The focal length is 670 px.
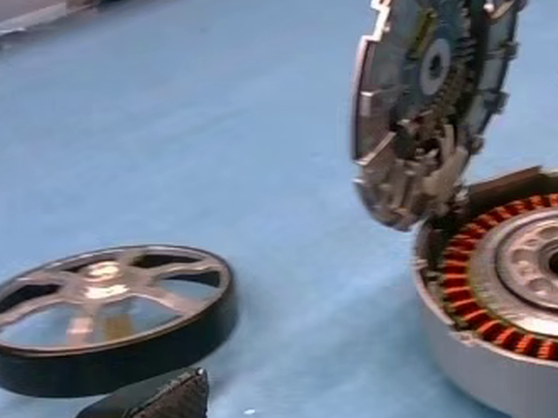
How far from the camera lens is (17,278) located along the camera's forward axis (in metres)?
0.254

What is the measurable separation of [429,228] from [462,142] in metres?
0.029

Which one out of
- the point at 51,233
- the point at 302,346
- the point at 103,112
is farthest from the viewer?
the point at 103,112

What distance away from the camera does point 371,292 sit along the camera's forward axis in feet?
0.825

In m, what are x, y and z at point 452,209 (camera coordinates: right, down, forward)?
(0.055, 0.000, 0.209)

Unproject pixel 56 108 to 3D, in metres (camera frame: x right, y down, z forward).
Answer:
(-0.131, -0.058, 0.426)

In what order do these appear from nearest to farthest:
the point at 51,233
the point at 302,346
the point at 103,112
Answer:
the point at 302,346, the point at 51,233, the point at 103,112

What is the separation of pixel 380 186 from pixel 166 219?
16.2cm

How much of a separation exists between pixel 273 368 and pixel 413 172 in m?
0.087

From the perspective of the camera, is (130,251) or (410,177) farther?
(130,251)

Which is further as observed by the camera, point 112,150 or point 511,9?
point 112,150

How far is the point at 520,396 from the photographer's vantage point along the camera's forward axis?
6.67 inches

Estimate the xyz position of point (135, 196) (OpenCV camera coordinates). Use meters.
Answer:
(-0.067, -0.005, 0.334)

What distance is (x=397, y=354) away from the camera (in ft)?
0.740

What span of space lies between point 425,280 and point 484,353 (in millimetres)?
32

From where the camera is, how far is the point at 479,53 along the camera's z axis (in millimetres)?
197

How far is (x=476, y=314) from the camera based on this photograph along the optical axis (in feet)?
0.595

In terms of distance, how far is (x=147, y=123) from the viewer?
1.292 feet

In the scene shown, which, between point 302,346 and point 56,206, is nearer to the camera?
point 302,346

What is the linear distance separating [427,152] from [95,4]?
17.20 inches

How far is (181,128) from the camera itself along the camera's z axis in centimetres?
38.3

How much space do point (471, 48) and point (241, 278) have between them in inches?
5.01

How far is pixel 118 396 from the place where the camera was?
87 mm
